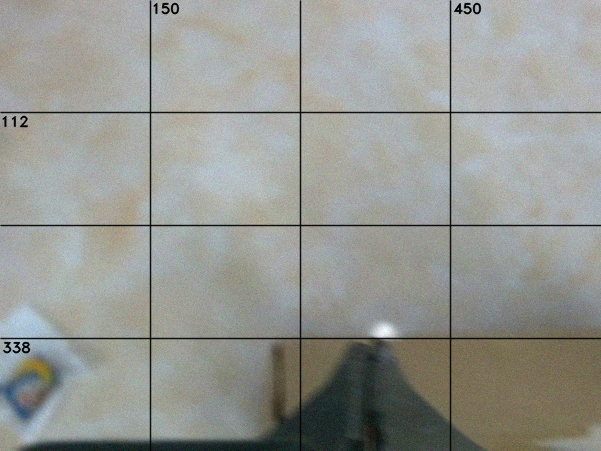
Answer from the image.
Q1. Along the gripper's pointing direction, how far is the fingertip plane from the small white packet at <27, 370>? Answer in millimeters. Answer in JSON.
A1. {"answer_mm": 58}

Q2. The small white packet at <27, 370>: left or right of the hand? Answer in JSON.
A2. {"answer": "left"}

